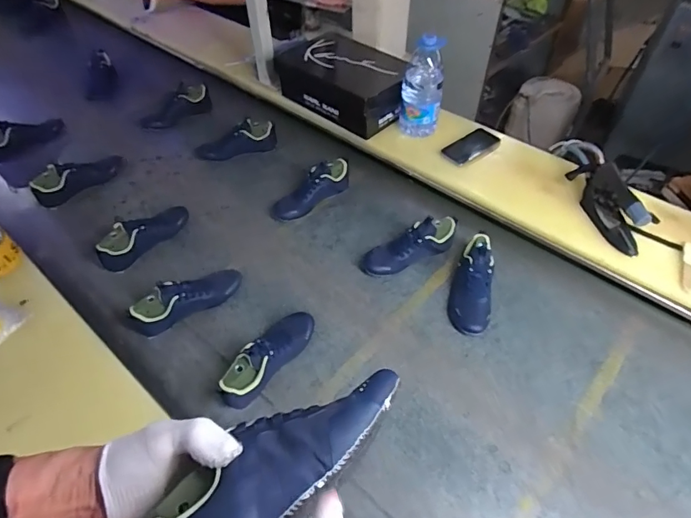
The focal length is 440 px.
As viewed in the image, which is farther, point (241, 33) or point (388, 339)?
point (241, 33)

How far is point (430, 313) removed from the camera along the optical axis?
892 mm

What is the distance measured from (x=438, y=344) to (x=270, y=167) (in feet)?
2.18

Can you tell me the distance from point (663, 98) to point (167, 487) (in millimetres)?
2260

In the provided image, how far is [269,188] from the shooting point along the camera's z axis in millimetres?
1146

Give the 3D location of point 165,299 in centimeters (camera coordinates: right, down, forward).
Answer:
(-34.4, 7.7, 85.1)

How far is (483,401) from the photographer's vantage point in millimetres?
780

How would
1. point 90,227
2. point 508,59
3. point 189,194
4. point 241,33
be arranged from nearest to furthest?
1. point 90,227
2. point 189,194
3. point 241,33
4. point 508,59

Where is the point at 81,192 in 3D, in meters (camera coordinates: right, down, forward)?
(-0.679, -0.172, 1.143)

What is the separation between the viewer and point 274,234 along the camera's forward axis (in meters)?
1.03

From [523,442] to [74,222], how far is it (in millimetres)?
1069

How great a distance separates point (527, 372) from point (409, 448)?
26.4cm

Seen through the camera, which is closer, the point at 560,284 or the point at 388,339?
the point at 388,339

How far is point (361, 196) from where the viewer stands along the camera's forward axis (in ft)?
3.70

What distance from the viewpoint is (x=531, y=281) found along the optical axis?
38.01 inches

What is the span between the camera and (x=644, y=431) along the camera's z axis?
74.5 centimetres

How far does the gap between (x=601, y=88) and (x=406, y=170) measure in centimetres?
191.6

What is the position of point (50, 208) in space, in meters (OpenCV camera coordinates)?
(-0.742, -0.126, 1.117)

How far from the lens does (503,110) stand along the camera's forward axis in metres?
2.27

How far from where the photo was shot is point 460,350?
0.85m

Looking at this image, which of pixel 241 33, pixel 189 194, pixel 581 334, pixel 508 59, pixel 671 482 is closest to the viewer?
pixel 671 482

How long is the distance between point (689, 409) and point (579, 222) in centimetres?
42.0

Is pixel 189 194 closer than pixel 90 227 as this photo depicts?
No
